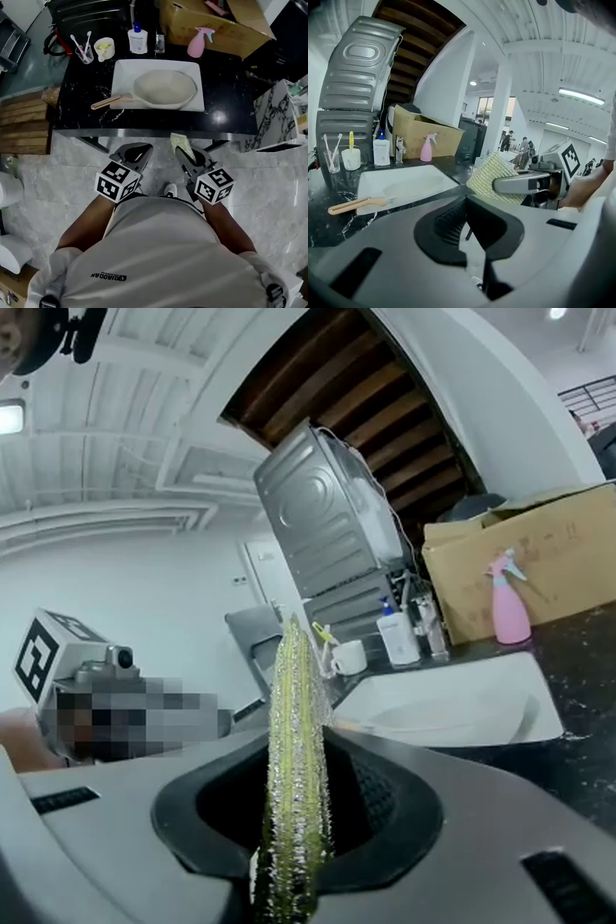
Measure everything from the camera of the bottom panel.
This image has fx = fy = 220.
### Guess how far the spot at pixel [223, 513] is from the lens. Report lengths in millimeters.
The spot at pixel [223, 513] sits about 2539 millimeters away.

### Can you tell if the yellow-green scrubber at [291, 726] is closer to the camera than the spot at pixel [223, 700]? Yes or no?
yes

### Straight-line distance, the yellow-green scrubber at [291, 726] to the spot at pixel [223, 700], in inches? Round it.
My estimate is 92 inches.

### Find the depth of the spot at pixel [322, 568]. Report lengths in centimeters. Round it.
107 centimeters from the camera.

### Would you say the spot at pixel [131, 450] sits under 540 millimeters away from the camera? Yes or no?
no

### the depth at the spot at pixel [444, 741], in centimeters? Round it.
Close to 27 centimeters.

